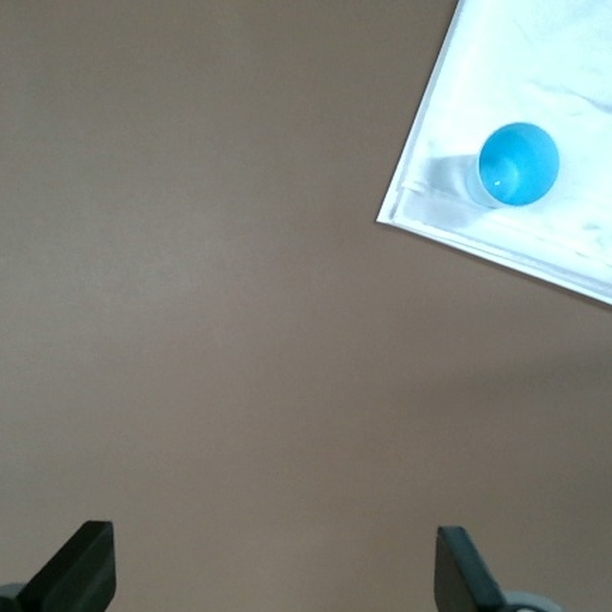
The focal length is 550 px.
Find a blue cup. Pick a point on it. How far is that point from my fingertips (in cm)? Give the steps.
Where the fingertips would meet: pixel (276, 552), depth ≈ 16.4 cm
Blue cup: pixel (515, 173), depth ≈ 53.8 cm
Ahead = object depth - fingertip depth = 53.8 - 16.4 = 37.4 cm
Right of the fingertips ≈ 21.2 cm
Down from the fingertips ≈ -23.2 cm
Total distance = √(ahead² + right² + down²) = √(37.4² + 21.2² + (-23.2)²) = 48.9 cm
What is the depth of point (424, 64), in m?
0.572
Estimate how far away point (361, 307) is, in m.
0.606
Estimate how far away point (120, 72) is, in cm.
58.8
